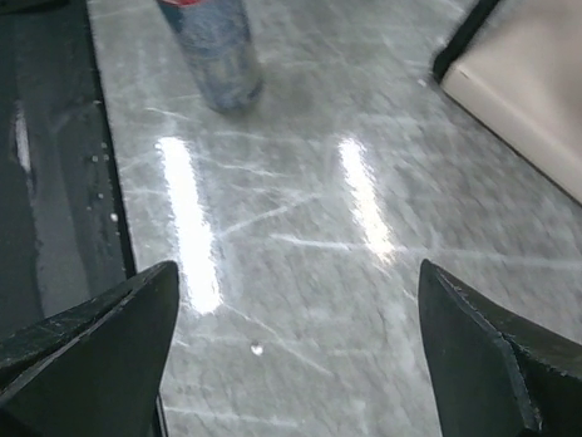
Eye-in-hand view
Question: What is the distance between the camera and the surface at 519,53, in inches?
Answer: 14.4

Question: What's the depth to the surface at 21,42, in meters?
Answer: 0.438

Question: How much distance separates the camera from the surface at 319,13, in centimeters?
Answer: 42.4

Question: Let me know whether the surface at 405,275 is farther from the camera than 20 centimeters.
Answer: yes

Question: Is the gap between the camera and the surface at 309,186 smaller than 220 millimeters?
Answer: no

